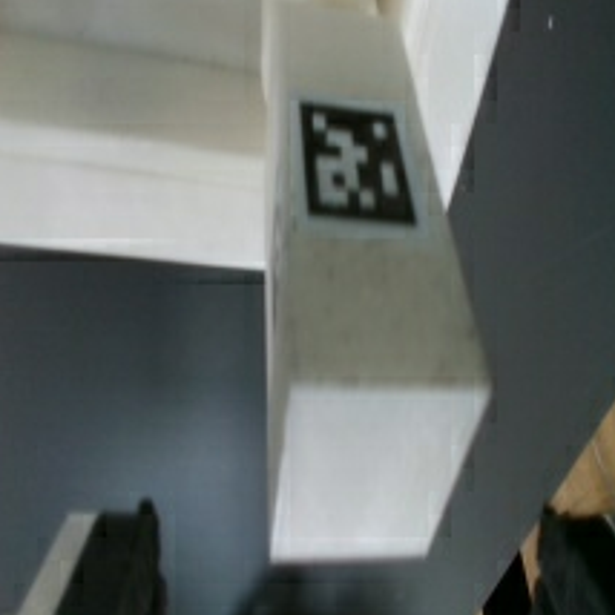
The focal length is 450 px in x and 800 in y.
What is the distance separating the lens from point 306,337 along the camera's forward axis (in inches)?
2.60

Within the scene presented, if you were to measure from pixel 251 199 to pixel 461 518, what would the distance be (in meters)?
0.233

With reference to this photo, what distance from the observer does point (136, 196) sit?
0.461ft

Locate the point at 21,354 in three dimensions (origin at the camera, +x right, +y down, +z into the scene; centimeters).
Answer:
(-13.3, 1.2, 21.5)

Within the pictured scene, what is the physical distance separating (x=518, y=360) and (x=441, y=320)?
19.0cm

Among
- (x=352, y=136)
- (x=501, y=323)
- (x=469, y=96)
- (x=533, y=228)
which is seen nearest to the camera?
(x=352, y=136)

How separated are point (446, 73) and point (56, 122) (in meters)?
0.110

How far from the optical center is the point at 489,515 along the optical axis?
1.030 feet

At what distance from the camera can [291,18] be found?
0.339 feet

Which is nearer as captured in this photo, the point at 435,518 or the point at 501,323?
the point at 435,518

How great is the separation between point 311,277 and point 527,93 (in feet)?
0.430

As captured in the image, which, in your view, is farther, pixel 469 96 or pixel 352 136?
pixel 469 96

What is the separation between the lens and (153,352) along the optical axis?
21.9cm

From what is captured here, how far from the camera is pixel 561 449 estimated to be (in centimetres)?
28.0

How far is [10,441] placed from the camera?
24.4 cm

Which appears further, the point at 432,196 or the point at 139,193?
the point at 139,193

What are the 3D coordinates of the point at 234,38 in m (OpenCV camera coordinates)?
(-0.024, -0.049, 0.147)

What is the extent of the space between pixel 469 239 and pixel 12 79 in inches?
6.71

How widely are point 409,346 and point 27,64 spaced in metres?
0.129

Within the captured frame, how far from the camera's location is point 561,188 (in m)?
0.187

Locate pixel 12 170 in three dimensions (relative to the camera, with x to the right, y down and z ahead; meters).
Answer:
(-0.086, -0.022, 0.134)

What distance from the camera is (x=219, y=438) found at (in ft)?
0.832

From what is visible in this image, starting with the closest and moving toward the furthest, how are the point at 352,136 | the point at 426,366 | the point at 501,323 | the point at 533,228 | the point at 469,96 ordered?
1. the point at 426,366
2. the point at 352,136
3. the point at 469,96
4. the point at 533,228
5. the point at 501,323
